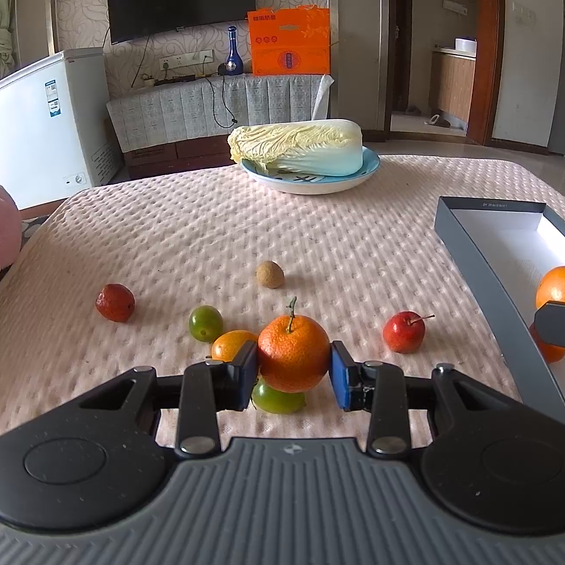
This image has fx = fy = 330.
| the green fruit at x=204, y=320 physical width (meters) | 0.025 |
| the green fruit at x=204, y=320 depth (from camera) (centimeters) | 22.9 |
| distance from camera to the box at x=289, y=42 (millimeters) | 1321 |
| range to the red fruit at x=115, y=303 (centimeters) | 24.0 |
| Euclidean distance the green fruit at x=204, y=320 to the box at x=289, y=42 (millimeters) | 1608 |
